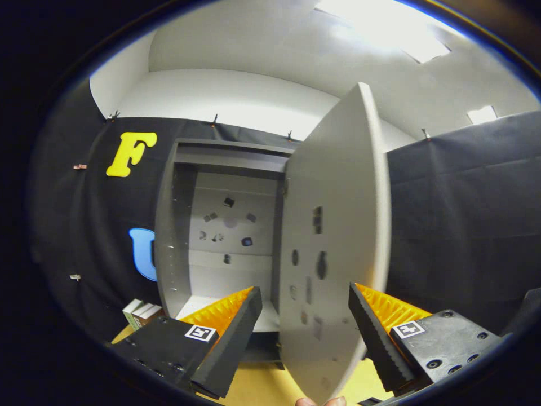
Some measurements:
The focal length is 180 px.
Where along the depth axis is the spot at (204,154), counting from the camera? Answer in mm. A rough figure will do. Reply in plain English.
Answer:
Depth: 541 mm.
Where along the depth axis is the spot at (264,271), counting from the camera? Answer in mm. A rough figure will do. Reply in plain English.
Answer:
Depth: 731 mm.
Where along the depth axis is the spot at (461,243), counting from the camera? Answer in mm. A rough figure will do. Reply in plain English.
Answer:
Depth: 515 mm.
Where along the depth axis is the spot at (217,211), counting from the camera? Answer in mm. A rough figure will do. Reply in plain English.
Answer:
Depth: 746 mm.
